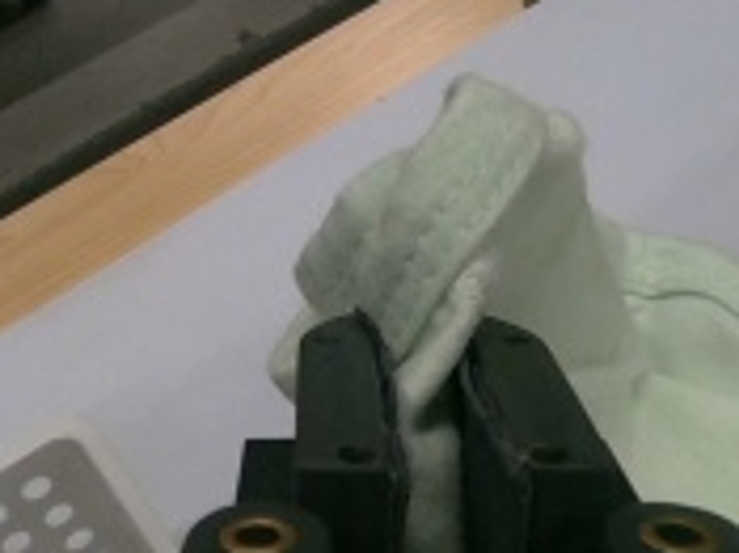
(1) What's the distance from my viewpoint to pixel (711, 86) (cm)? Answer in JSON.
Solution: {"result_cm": 44.4}
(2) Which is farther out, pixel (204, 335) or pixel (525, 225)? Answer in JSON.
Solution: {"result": "pixel (204, 335)"}
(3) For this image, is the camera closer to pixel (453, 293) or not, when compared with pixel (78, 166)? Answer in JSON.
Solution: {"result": true}
